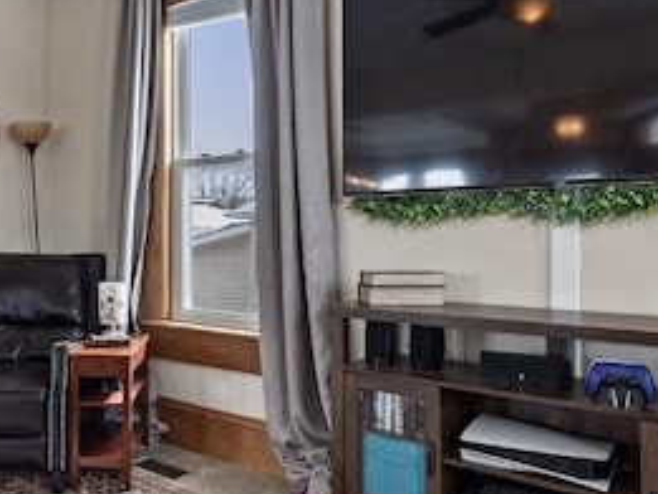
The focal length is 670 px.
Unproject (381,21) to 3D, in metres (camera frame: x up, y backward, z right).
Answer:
(0.87, -2.69, 0.17)

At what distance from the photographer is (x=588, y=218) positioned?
8.15 ft

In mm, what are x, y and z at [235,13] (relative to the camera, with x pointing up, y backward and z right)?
(1157, -3283, -481)

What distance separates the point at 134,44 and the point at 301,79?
3.58ft

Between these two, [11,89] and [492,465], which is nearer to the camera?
[492,465]

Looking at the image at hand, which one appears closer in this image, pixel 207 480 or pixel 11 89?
pixel 207 480

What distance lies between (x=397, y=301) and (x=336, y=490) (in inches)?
27.7

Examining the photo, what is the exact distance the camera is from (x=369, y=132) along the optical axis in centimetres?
272

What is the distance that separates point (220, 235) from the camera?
3408mm

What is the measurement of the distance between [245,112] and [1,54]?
1.59m

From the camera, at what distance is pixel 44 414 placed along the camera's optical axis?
102 inches

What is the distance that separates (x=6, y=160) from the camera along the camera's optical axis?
3625mm

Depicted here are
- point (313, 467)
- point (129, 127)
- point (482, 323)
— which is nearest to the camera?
point (482, 323)

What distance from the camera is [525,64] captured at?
2433 mm

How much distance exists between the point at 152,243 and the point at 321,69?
1.32m

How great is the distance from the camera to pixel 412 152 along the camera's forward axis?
2.63 metres

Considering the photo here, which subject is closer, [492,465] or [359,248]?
[492,465]

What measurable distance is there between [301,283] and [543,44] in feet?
4.02

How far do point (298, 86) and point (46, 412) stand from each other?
5.65 feet

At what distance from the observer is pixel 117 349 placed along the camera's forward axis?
2.86m

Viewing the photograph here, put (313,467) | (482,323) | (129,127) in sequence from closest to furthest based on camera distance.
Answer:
1. (482,323)
2. (313,467)
3. (129,127)

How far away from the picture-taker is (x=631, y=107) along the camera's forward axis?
2294mm

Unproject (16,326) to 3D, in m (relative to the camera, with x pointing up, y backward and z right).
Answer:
(-0.42, -3.22, -1.64)
